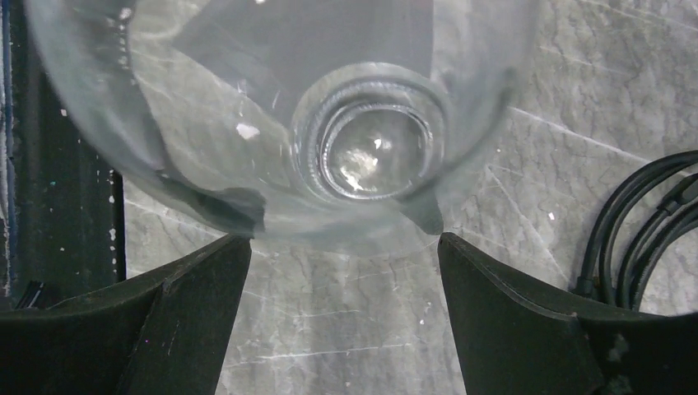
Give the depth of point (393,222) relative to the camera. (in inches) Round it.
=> Somewhere near 8in.
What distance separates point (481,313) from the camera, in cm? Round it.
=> Around 10cm.
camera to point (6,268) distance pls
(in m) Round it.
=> Around 0.21m.
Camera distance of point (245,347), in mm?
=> Roughly 209mm from the viewpoint.
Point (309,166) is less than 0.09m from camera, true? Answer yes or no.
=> No.
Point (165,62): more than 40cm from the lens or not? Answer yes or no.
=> No.
